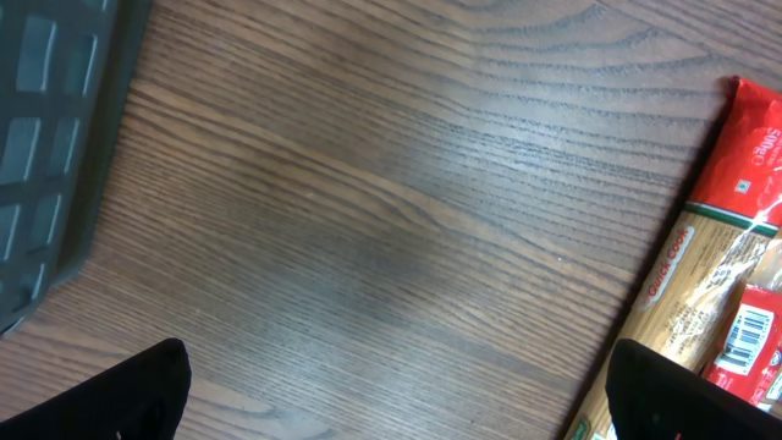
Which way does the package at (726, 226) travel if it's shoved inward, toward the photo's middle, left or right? left
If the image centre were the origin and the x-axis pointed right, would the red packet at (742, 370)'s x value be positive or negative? positive
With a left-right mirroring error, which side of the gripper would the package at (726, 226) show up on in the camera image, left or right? left
